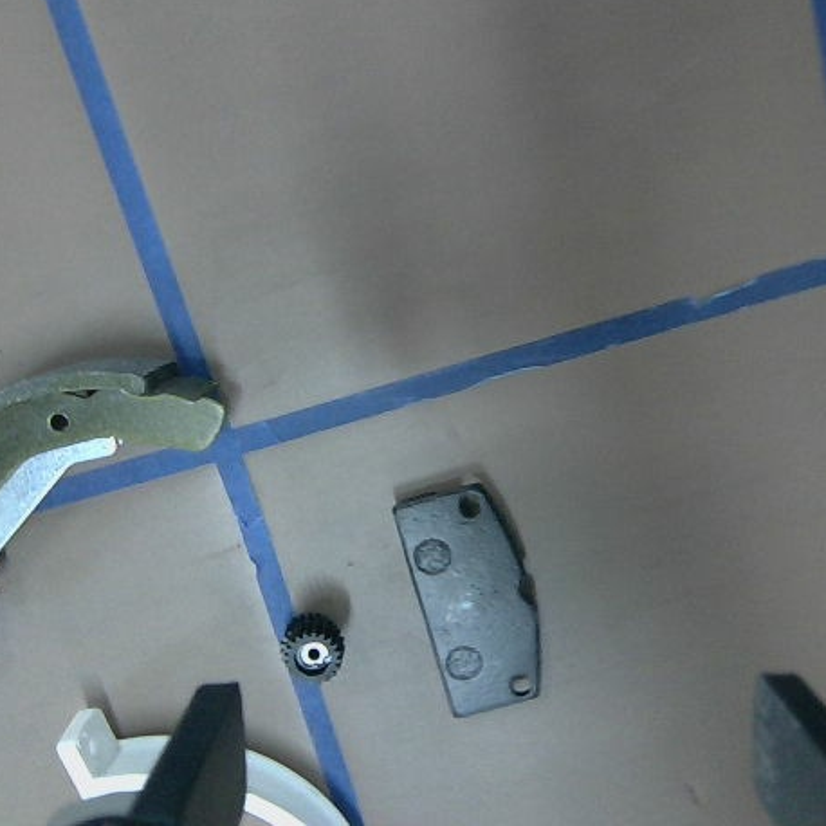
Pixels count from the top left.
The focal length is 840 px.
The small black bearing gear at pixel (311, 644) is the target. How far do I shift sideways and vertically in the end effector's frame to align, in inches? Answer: left: 2.2, down: 1.9
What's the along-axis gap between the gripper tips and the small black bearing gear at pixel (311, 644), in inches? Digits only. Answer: 5.5
